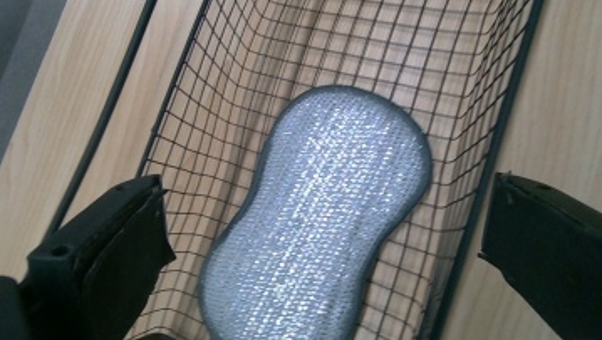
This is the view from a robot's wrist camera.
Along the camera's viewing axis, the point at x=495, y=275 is 0.198 meters out.
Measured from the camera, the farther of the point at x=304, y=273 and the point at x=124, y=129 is the point at x=124, y=129.
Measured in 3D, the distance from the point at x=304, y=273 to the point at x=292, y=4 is 0.184 meters.
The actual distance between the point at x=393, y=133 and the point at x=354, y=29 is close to 0.083 meters.
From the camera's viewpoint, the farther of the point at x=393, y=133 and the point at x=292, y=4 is the point at x=292, y=4.
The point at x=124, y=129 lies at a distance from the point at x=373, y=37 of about 0.198 meters.
